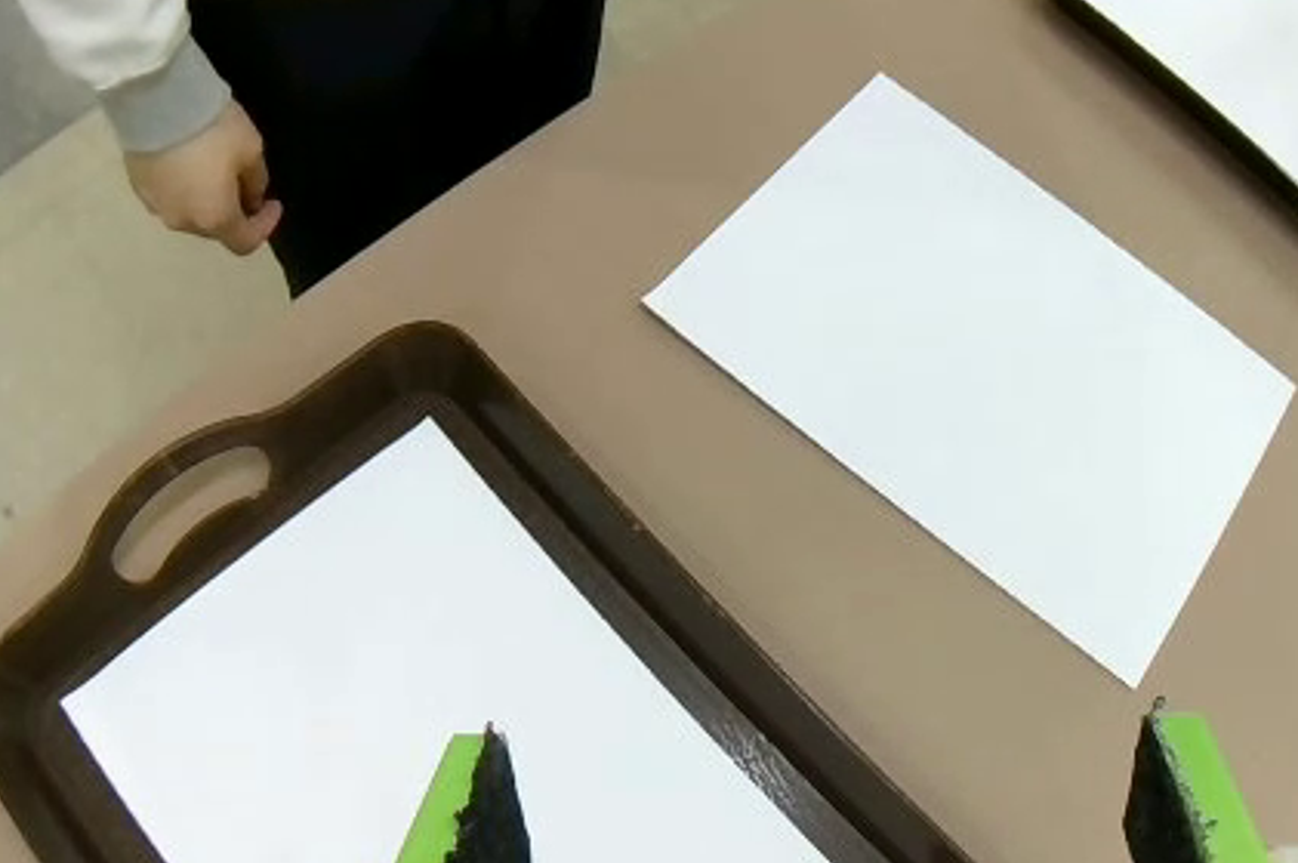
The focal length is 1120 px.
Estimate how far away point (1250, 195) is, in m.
0.64
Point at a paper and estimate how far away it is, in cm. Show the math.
Pixel: (954, 334)
Edge pixels: (762, 186), (1215, 538)
Apparent size = √((1215 - 762)² + (538 - 186)²) = 574 px
Physical size ≈ 29.4 cm
Depth = focal length · physical size / apparent size = 1120 · 29.4 / 574 = 57.4 cm
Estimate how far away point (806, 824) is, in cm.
43.9
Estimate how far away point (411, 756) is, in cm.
41.8
